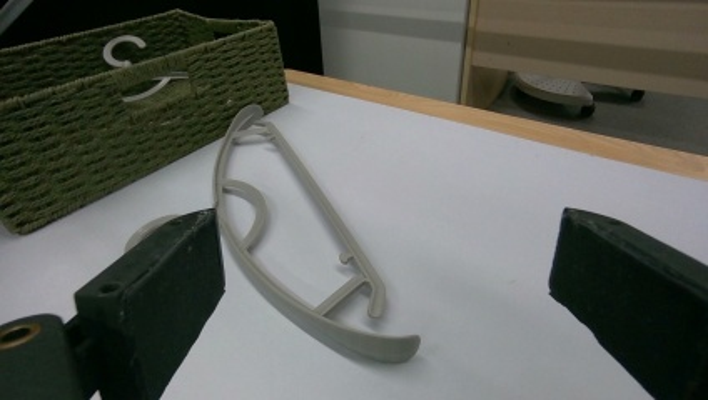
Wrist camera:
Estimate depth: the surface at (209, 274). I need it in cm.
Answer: roughly 8.4cm
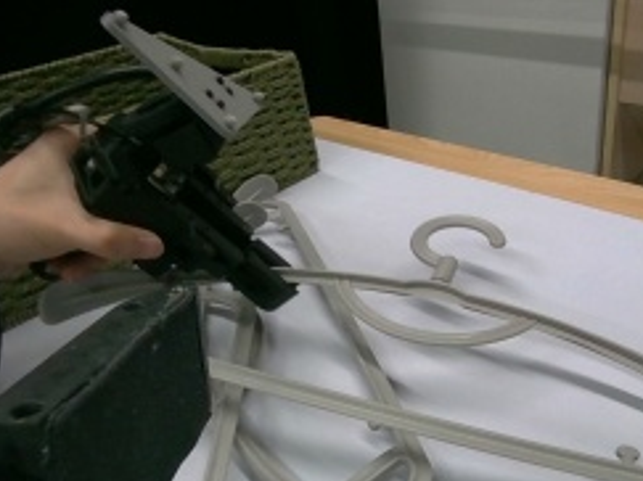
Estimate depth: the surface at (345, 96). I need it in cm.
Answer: roughly 166.0cm
